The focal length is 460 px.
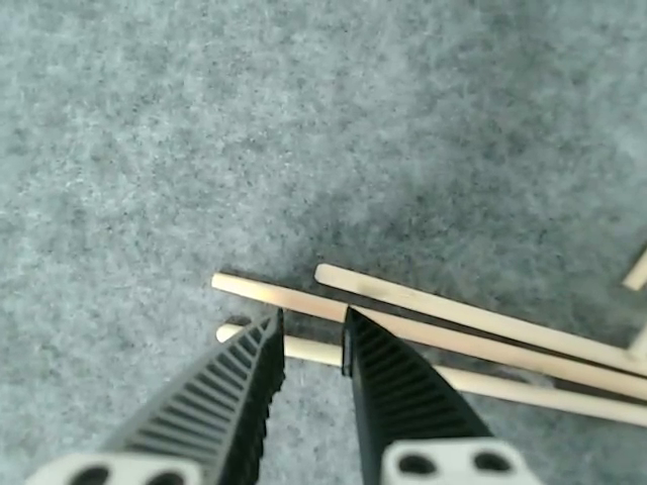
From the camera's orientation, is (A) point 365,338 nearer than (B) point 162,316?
Yes

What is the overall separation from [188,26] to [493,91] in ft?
0.296

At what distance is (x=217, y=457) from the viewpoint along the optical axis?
74 mm

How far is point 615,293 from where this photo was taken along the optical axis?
135mm

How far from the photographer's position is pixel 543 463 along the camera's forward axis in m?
0.139

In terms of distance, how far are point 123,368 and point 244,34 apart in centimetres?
10.6

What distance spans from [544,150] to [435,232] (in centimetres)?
3.9

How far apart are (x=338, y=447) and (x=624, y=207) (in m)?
0.111

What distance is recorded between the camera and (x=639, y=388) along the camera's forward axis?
133mm

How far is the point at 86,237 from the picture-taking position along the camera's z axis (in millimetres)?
138

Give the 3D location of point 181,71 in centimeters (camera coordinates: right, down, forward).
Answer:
(-4.1, -5.0, 13.4)

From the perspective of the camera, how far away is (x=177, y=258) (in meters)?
0.138

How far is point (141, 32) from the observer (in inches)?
5.26

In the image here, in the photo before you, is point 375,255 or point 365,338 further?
point 375,255

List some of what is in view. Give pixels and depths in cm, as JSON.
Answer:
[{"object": "grey carpet", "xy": [303, 121], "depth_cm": 13.4}, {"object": "wooden chopsticks", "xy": [455, 341], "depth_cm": 13.6}]

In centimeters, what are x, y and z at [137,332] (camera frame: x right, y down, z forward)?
(-5.6, 2.7, 14.0)

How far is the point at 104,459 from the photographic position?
6.9 cm
